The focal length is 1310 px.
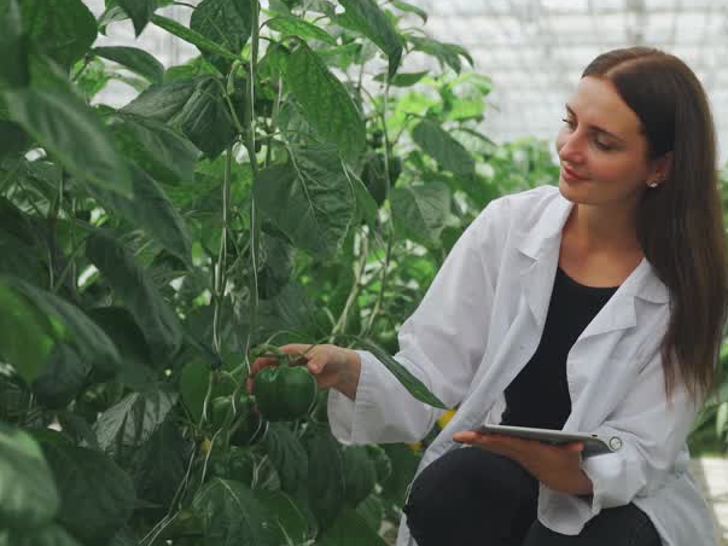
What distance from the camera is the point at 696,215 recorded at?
207cm

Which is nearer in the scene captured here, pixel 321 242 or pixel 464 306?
pixel 321 242

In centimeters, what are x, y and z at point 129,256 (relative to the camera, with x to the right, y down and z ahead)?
(-21, -2, 120)

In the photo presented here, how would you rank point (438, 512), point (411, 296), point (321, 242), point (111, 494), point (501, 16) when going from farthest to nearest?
1. point (501, 16)
2. point (411, 296)
3. point (438, 512)
4. point (321, 242)
5. point (111, 494)

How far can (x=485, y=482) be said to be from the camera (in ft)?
6.39

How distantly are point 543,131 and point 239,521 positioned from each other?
21.7 metres

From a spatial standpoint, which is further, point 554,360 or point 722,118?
point 722,118

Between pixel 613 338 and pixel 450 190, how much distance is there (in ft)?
2.93

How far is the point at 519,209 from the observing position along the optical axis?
2.19m

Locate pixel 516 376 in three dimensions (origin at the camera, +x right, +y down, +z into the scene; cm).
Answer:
(25, 17, 210)

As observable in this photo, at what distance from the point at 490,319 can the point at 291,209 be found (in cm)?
65

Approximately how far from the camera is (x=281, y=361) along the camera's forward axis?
1597 mm

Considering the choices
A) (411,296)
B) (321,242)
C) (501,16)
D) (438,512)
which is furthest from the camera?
(501,16)

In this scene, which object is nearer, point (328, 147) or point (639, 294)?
point (328, 147)

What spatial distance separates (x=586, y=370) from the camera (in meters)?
2.00

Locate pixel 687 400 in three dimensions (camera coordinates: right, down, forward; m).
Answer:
(0.50, 0.20, 1.98)

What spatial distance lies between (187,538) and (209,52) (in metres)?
0.59

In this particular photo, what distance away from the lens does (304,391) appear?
4.96 feet

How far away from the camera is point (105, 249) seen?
118cm

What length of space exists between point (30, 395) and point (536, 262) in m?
1.01

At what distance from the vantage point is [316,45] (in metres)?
2.32

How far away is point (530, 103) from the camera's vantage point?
22.0 meters

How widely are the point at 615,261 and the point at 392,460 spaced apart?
68cm
